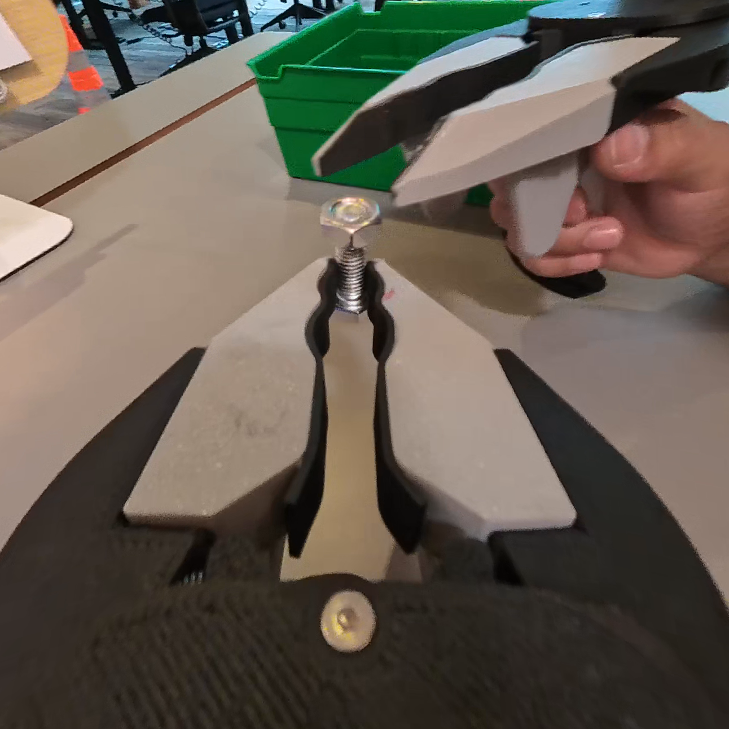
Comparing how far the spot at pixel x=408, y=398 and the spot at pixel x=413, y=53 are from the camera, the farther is the spot at pixel x=413, y=53.
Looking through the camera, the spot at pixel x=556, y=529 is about 7 centimeters away.
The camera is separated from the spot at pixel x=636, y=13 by 14 centimeters.
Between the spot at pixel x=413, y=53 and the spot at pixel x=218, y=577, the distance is 54 centimeters.
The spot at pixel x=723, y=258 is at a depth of 22 centimeters.
